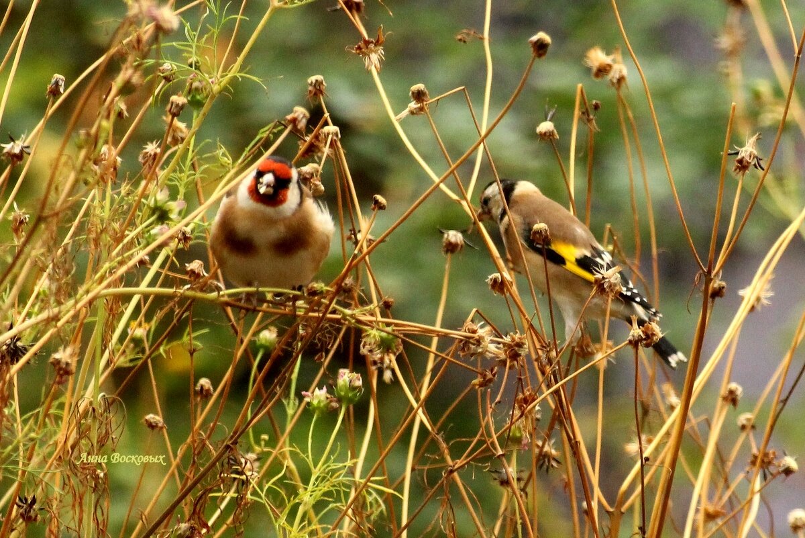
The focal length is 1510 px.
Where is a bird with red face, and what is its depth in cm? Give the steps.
Position in the image: (271, 230)
Endpoints: (263, 286), (281, 157)
Span in pixels = sqrt((281 - 263)^2 + (286 - 157)^2) = 130 px
Real span ≈ 6.2 cm
Depth = focal length * real span / span in pixels = 1510 * 6.2 / 130 = 72.0 cm
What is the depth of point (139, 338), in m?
0.615
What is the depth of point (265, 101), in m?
1.077
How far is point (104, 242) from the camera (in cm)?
56.9
